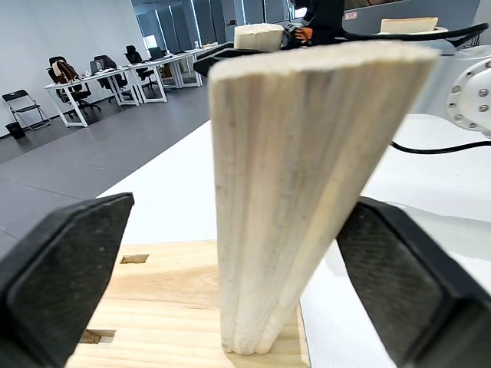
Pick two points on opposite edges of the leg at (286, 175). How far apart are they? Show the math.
Actual size ≈ 4.5 cm
Endpoints: (212, 132), (350, 212)
Size in the image = √((350 - 212)² + (212 - 132)²) = 160 px
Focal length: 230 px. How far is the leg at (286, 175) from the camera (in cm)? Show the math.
Depth = focal length · actual size / size in the image = 230 · 4.5 / 160 = 6.5 cm
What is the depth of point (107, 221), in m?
0.077
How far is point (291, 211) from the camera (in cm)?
6.7
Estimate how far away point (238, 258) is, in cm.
8.4
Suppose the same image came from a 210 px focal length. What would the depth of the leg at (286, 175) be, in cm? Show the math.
Depth = focal length · actual size / size in the image = 210 · 4.5 / 160 = 5.9 cm
